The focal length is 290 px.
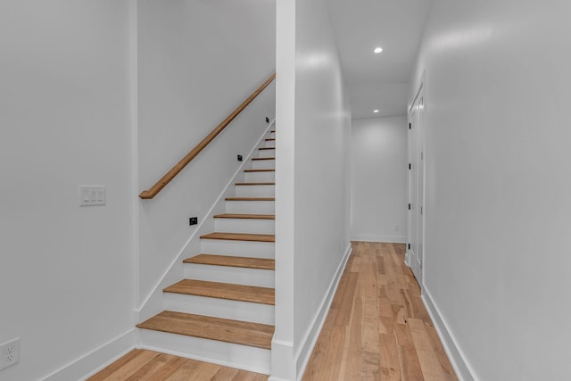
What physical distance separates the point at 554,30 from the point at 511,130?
367 millimetres

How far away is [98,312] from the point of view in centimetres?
178

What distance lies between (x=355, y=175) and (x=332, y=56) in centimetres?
381

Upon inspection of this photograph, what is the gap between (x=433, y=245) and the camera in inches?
101

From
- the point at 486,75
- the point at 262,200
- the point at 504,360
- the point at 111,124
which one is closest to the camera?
the point at 504,360

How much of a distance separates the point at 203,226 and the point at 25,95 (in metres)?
1.61

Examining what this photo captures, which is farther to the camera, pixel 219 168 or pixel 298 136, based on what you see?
pixel 219 168

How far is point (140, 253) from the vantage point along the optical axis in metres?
2.03

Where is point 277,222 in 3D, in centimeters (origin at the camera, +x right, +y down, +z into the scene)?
(-5, 18, 165)

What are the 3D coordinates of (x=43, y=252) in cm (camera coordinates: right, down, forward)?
(-123, 32, 149)

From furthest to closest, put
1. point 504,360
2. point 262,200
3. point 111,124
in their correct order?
point 262,200 > point 111,124 > point 504,360

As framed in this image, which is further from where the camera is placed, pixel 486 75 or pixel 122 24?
pixel 122 24

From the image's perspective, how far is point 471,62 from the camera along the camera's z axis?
1592mm

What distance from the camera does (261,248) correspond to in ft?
7.96

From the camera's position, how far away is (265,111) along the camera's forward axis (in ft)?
14.2

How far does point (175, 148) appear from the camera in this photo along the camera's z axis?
2.37 metres

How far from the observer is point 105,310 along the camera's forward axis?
1.82 metres

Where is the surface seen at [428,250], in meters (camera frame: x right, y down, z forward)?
(1.36, 0.57, 2.78)

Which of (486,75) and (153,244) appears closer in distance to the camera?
(486,75)

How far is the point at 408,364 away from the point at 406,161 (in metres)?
5.06

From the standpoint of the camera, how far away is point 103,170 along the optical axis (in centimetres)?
180

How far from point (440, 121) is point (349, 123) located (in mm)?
2733

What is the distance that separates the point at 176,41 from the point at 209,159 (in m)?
1.03
